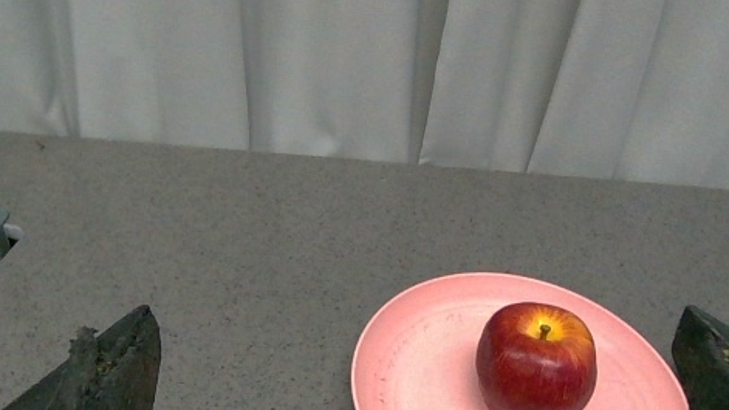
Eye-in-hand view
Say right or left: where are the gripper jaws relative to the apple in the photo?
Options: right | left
left
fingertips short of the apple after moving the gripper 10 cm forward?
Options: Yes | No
Yes
